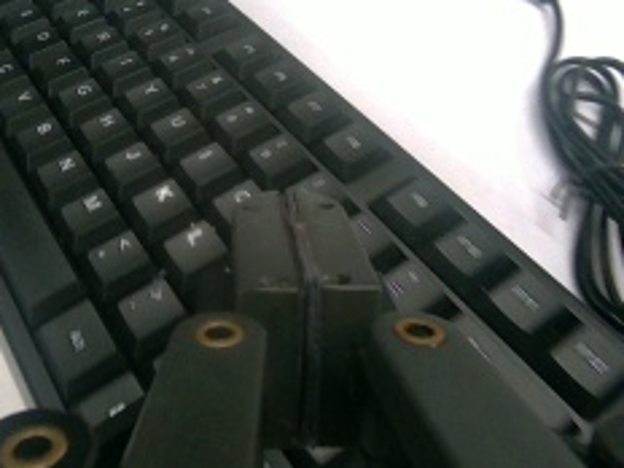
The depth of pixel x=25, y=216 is 16.2 centimetres.
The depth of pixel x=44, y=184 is 16.8 centimetres.
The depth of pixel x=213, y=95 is 19.2 centimetres.
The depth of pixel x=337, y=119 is 19.0 centimetres.
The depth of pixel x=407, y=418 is 6.2 centimetres.
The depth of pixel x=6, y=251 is 15.5 centimetres.
